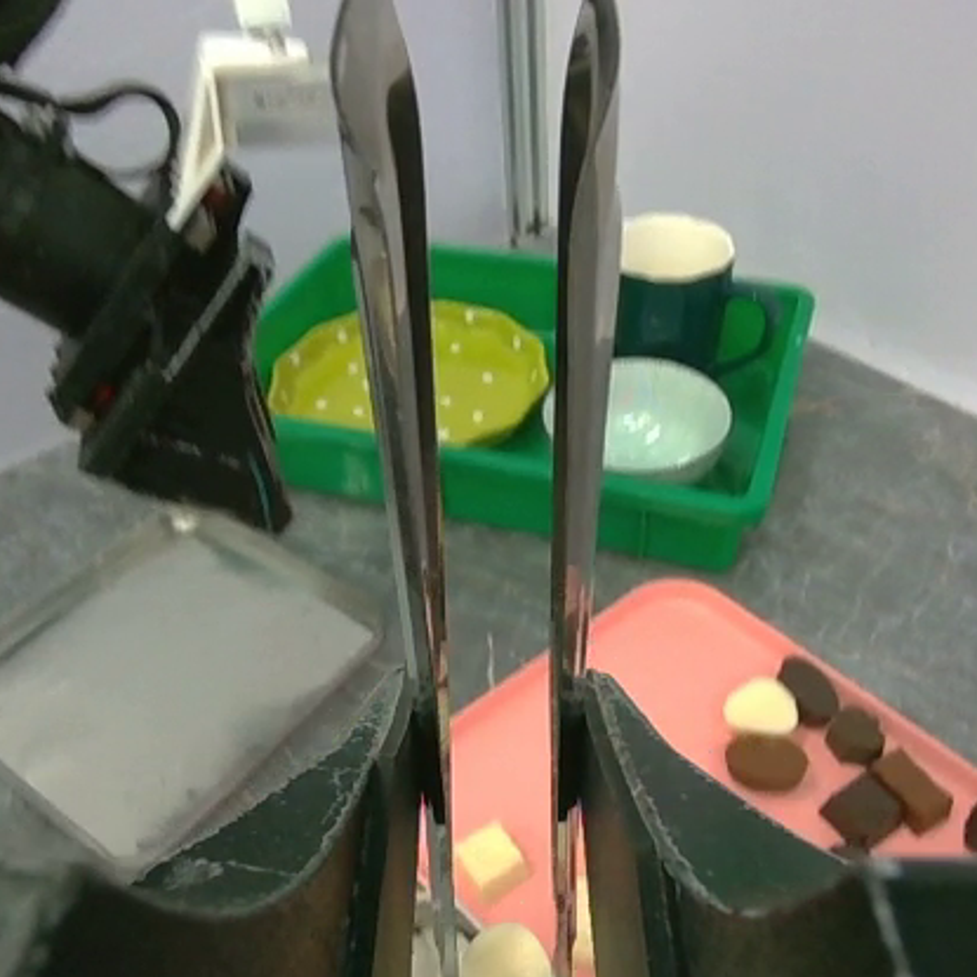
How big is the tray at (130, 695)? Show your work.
Real size ~ 19.0 cm
Edge pixels: (26, 792), (274, 544)
Apparent size = sqrt((274 - 26)**2 + (792 - 544)**2) = 351 px
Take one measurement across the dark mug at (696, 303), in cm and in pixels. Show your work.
Real size ~ 9.4 cm
Edge pixels: (692, 367), (702, 219)
Apparent size = sqrt((702 - 692)**2 + (367 - 219)**2) = 148 px
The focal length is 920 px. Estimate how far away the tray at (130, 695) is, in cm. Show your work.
Distance from the camera = focal length * real size / apparent size = 920 * 19.0 / 351 = 49.8 cm
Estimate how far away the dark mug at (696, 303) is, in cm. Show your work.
Distance from the camera = focal length * real size / apparent size = 920 * 9.4 / 148 = 58.4 cm
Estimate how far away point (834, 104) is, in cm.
62.5
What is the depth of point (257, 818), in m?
0.089
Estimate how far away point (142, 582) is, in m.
0.543
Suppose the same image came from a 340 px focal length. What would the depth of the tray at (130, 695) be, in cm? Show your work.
Distance from the camera = focal length * real size / apparent size = 340 * 19.0 / 351 = 18.4 cm
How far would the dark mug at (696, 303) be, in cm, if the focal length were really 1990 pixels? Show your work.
Distance from the camera = focal length * real size / apparent size = 1990 * 9.4 / 148 = 126.4 cm
